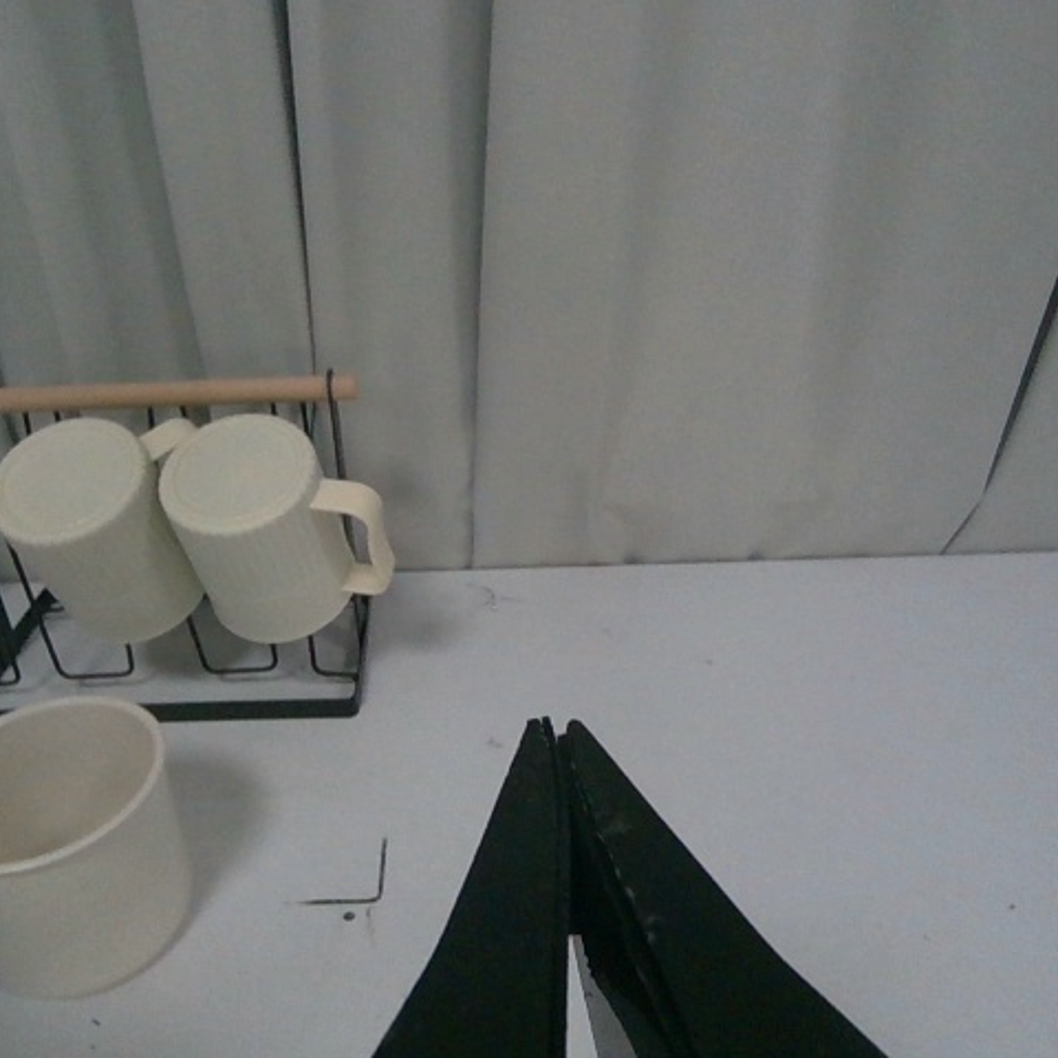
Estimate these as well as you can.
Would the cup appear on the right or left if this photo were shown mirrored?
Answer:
right
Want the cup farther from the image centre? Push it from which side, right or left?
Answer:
right
